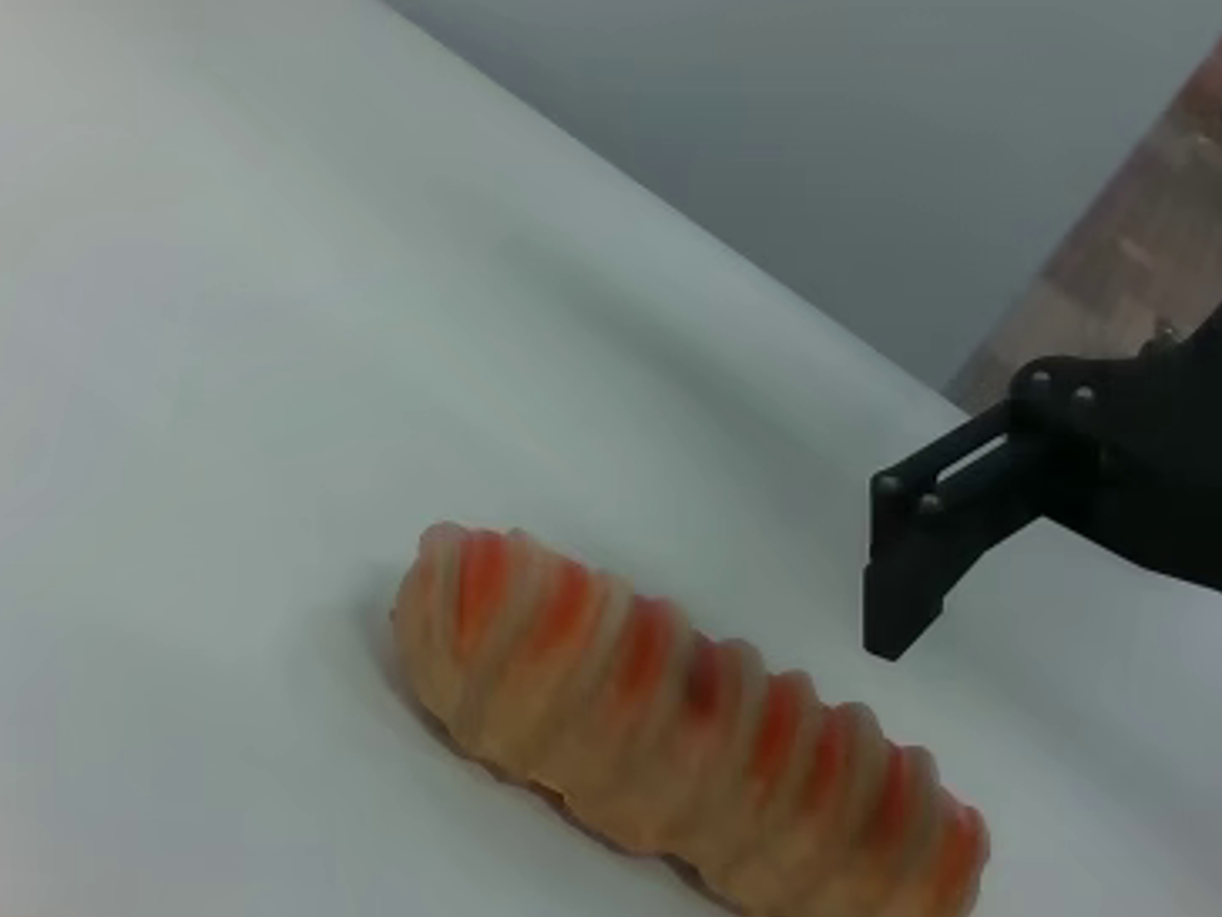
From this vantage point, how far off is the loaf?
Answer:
0.402 meters.
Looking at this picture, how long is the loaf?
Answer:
0.133 meters.
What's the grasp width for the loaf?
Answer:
0.048 meters.
